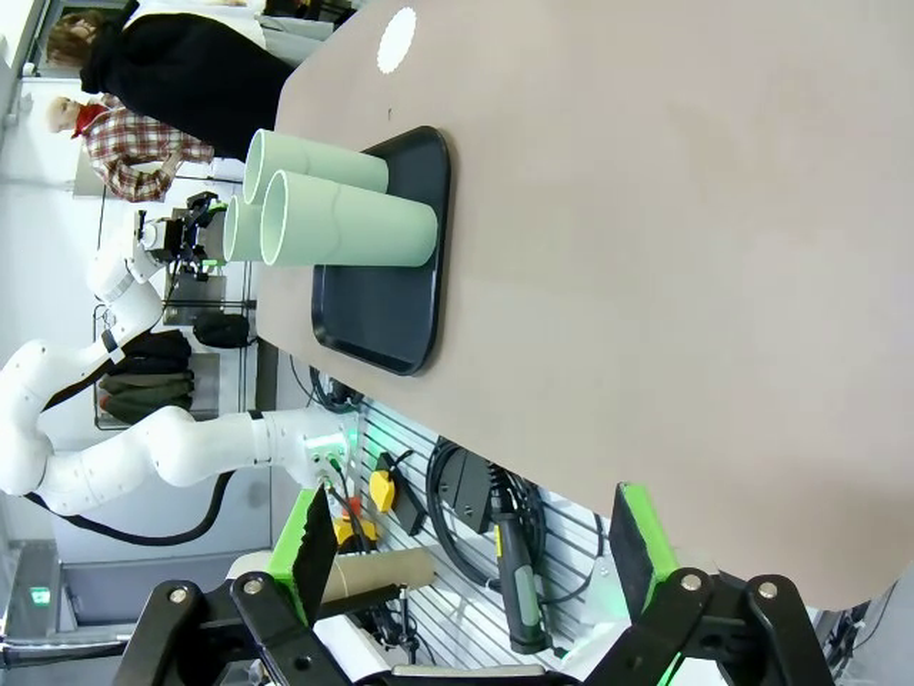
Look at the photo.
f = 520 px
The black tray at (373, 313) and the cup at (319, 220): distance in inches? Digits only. 8.2
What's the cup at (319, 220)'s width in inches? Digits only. 2.9
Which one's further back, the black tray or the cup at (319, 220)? black tray
